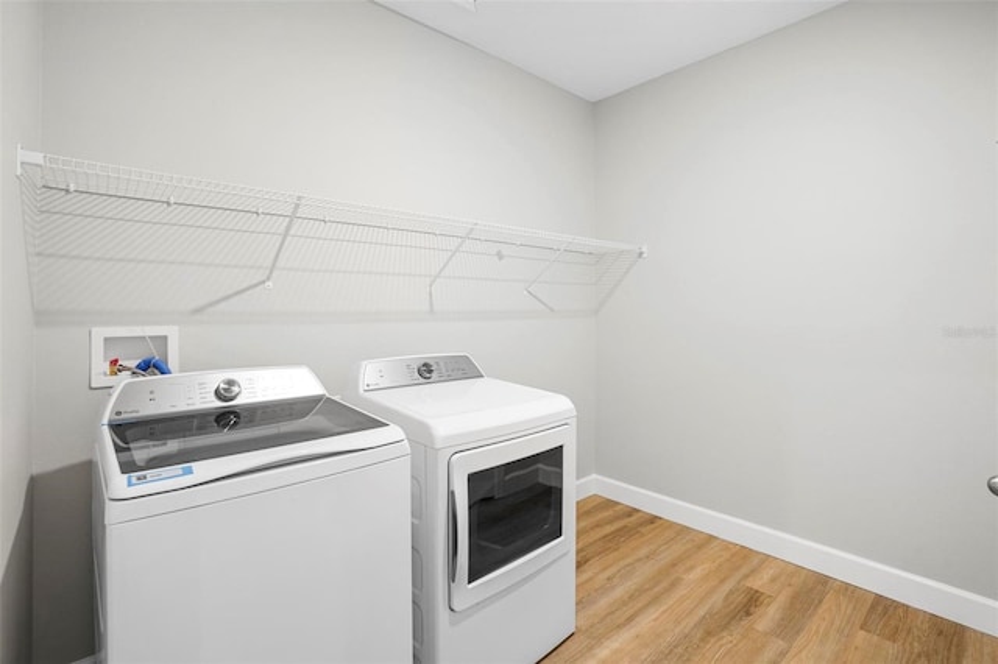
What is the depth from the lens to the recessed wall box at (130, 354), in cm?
154.8
